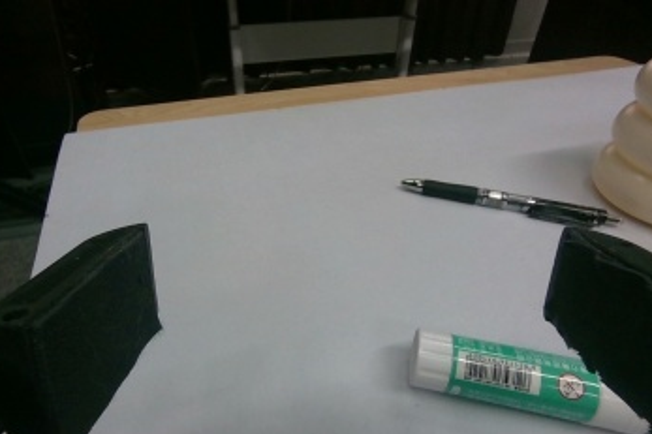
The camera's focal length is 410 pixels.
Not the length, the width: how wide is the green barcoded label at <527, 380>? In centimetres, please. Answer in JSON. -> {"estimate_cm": 2.4}
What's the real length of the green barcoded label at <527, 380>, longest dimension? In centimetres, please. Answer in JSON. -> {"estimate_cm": 5.6}
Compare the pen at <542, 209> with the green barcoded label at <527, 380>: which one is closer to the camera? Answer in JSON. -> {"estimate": "green barcoded label"}
